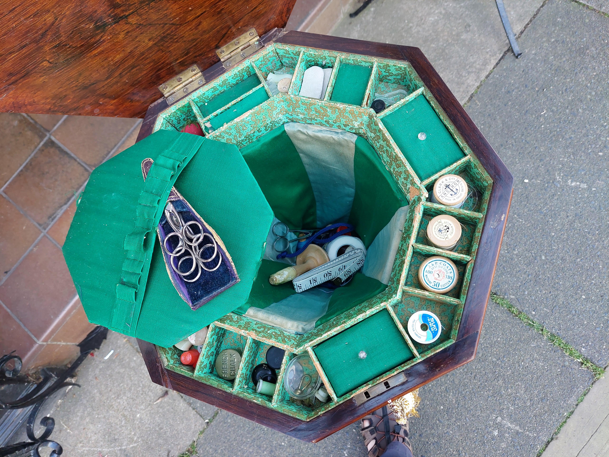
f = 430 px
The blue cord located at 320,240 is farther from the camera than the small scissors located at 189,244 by 17.9 centimetres.
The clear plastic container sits 40.5 centimetres from the camera.
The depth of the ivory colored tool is 51.1 centimetres.
